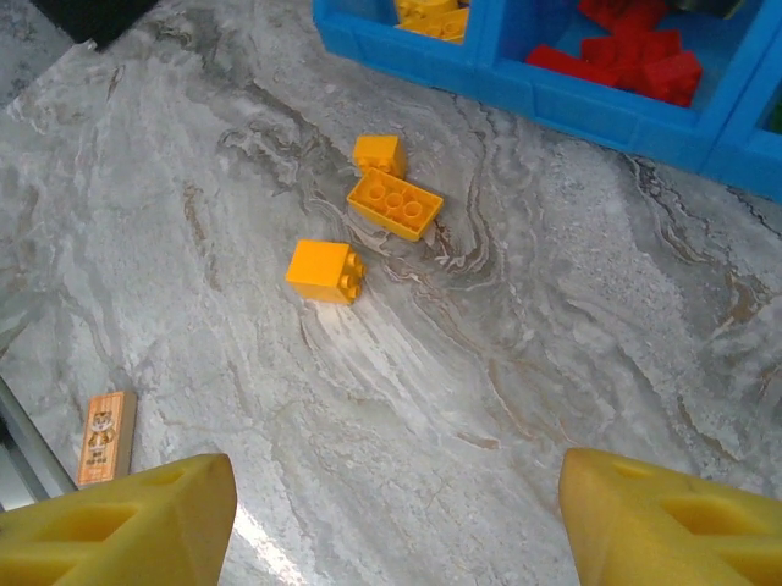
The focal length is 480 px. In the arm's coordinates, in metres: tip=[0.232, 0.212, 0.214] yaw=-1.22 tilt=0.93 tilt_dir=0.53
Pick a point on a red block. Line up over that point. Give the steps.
Red block: at (546, 57)
Where the gripper would land: (479, 510)
Error right in the image ≈ 0.078 m
Error up in the image ≈ 0.288 m
Image right, in the arm's axes = (cos(yaw), sin(yaw)) = (cos(-1.22), sin(-1.22)) = (0.344, -0.939)
Image up, in the arm's axes = (-sin(yaw), cos(yaw)) = (0.939, 0.344)
Move = error right × image right + error up × image up = 0.078 × (0.344, -0.939) + 0.288 × (0.939, 0.344) = (0.297, 0.026) m
Target = tip + move = (0.232, 0.212) + (0.297, 0.026) = (0.529, 0.238) m
Length of the move = √(0.297² + 0.026²) = 0.298 m
Lined up to begin with (within 0.02 m)? 0.298 ≥ 0.02, so no
